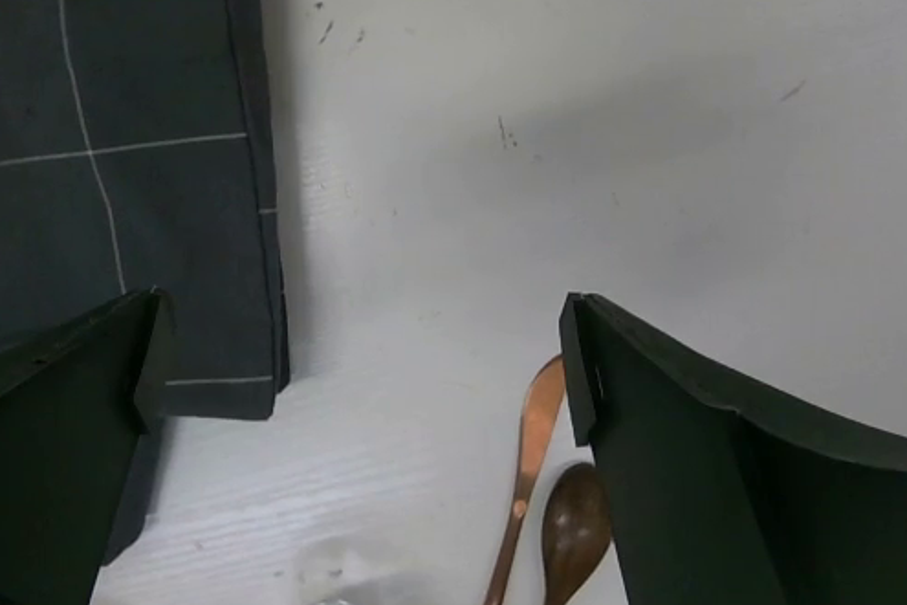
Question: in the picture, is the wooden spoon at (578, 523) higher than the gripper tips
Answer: No.

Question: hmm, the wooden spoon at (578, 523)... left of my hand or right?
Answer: Right, that's it.

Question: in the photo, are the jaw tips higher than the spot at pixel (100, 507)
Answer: Yes.

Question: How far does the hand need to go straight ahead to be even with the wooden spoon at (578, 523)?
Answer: Looks like 1.8 centimeters.

